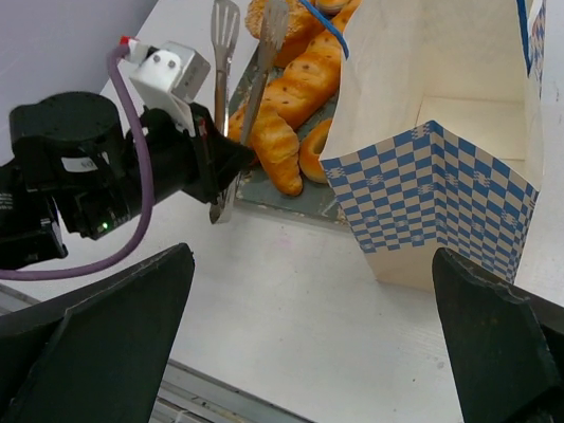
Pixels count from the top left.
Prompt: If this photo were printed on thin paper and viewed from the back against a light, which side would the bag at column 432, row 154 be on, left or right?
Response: left

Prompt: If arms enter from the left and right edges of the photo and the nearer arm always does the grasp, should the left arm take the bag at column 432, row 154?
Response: no

